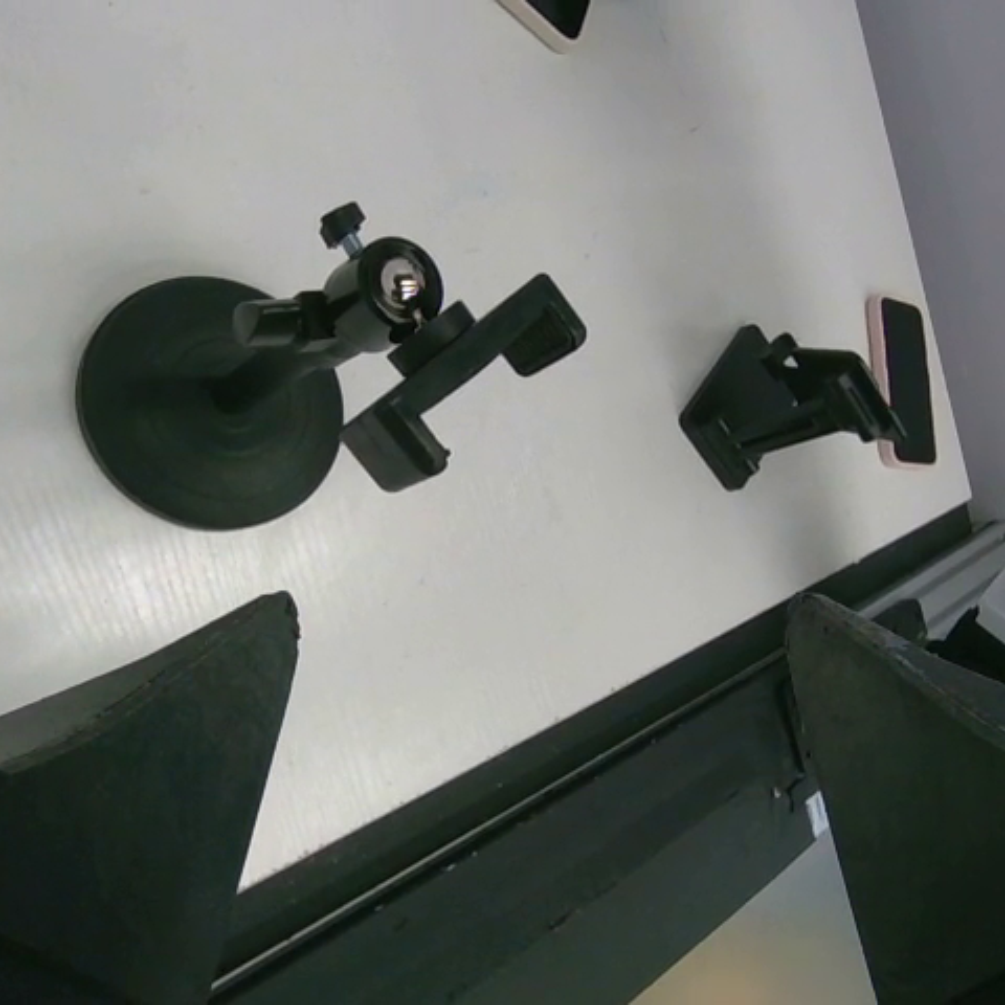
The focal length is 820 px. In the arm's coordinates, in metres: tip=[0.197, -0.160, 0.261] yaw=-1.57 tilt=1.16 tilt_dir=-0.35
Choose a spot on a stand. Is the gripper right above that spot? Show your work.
Stand: pixel (212, 405)
Spot straight below the gripper: (177, 624)
Offset right in the image ≈ 0.005 m
Offset up in the image ≈ 0.092 m
Image right, in the arm's axes = (cos(yaw), sin(yaw)) = (cos(-1.57), sin(-1.57)) = (0.001, -1.000)
Image up, in the arm's axes = (-sin(yaw), cos(yaw)) = (1.000, 0.001)
Move = offset right × image right + offset up × image up = 0.005 × (0.001, -1.000) + 0.092 × (1.000, 0.001) = (0.092, -0.005) m
New position = tip + move = (0.197, -0.160) + (0.092, -0.005) = (0.289, -0.165) m
Distance to move = √(0.092² + (-0.005)²) = 0.092 m
Lined up (within 0.02 m)? 0.092 ≥ 0.02, so no
